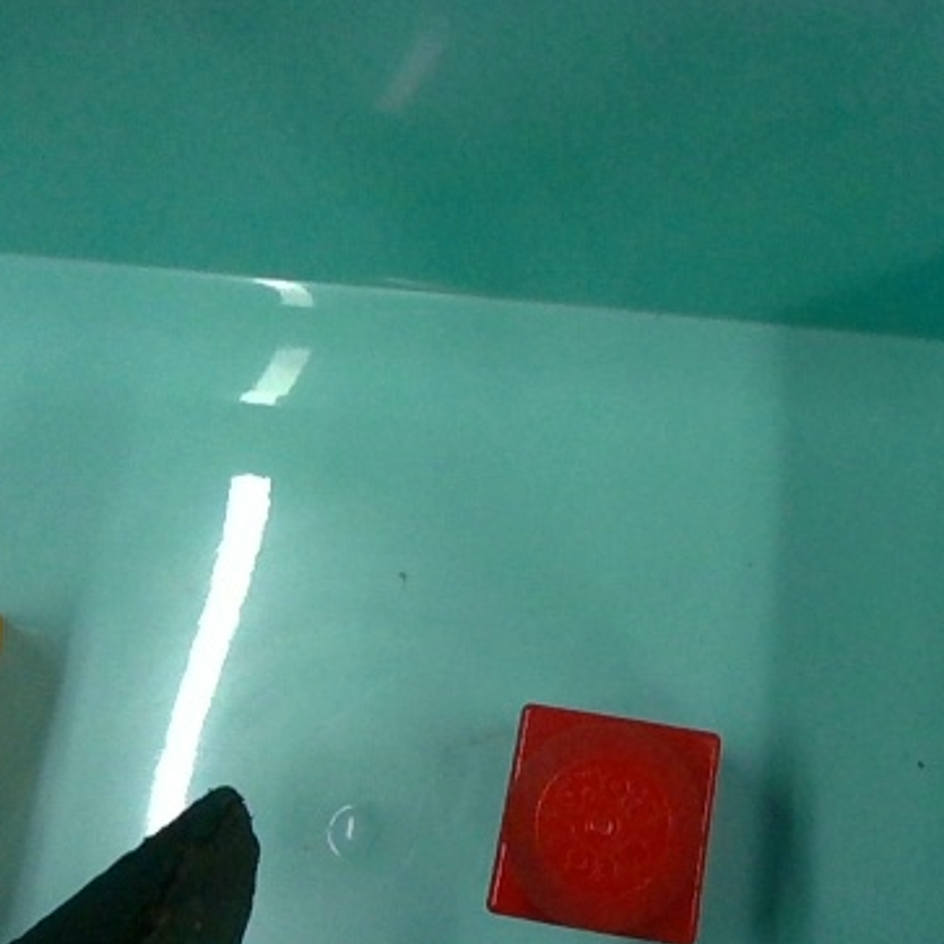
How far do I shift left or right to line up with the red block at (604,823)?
0.8 cm to the left.
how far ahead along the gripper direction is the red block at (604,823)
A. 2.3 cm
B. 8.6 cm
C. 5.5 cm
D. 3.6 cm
A
